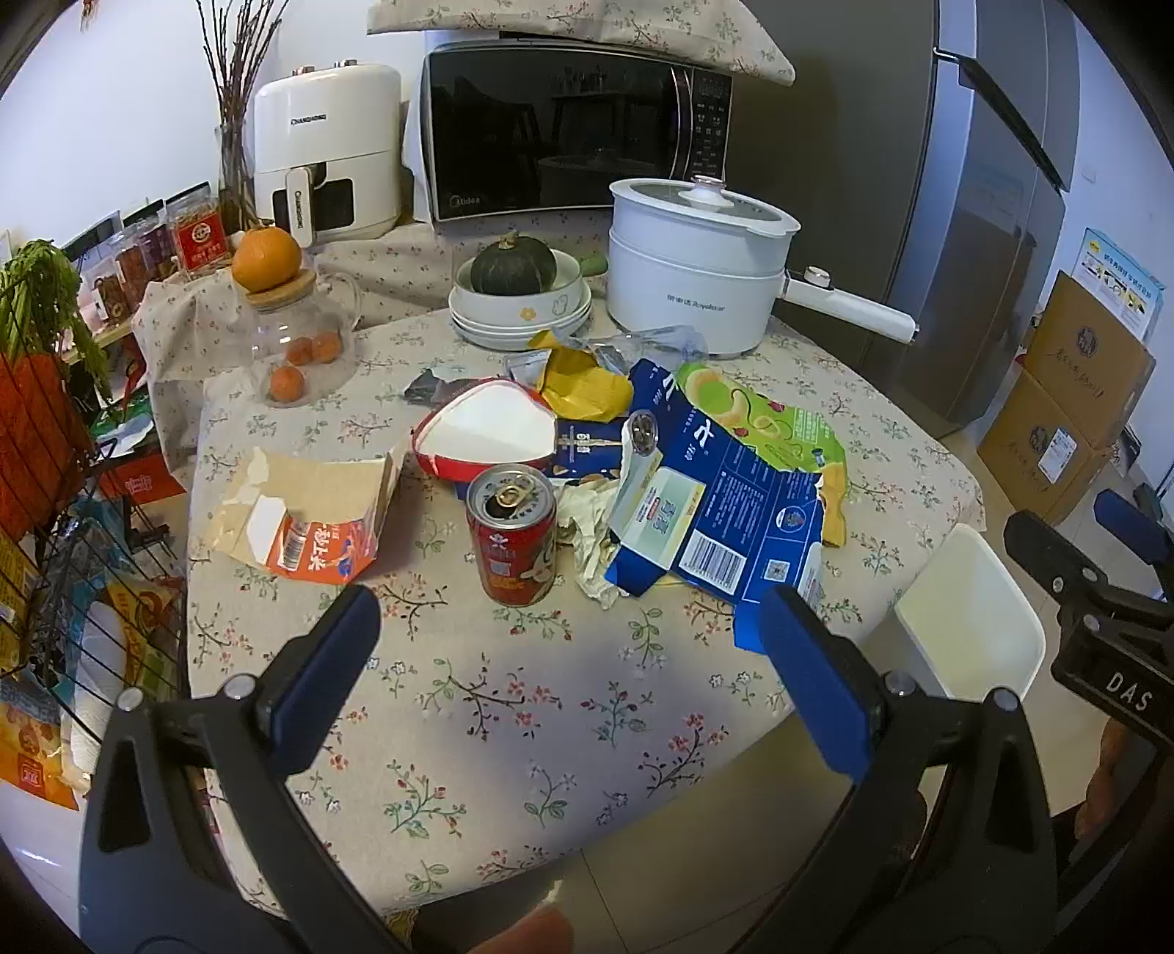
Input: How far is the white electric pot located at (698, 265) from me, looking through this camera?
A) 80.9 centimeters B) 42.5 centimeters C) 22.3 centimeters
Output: B
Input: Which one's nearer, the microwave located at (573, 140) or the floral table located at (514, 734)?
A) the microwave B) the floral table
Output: B
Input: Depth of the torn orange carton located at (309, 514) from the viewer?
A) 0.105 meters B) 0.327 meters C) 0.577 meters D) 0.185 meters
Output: B
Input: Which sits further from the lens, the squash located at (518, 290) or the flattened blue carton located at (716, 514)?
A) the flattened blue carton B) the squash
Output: B
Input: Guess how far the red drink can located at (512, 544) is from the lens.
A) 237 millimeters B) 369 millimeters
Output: A
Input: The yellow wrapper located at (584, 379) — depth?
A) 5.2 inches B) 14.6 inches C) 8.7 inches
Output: B
